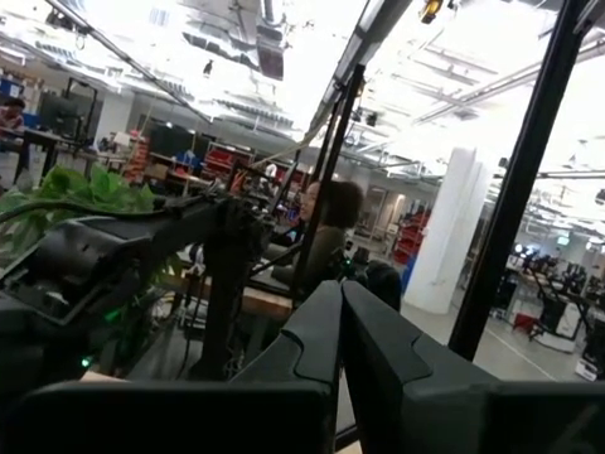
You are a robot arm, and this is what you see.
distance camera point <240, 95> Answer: 5.43 m
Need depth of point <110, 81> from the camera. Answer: 5.46 m
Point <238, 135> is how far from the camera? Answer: 5.57 m
